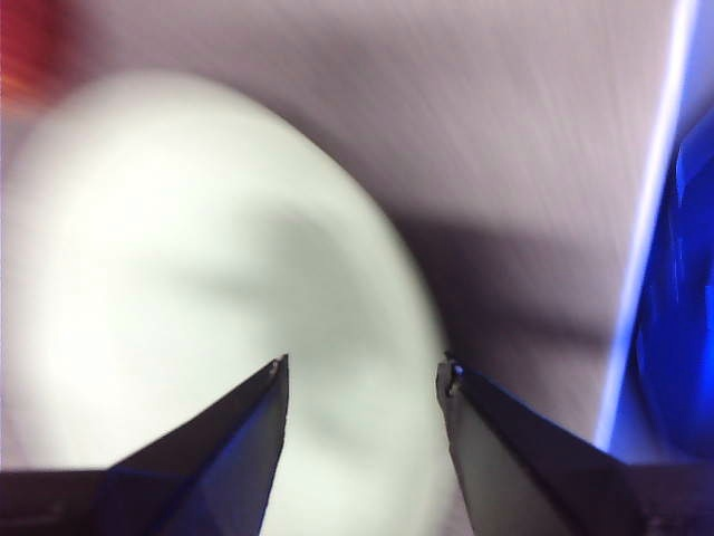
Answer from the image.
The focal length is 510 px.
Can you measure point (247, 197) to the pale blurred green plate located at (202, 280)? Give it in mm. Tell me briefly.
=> 45 mm
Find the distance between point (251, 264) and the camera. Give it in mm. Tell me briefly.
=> About 208 mm.
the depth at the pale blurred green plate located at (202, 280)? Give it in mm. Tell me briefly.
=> Around 221 mm.
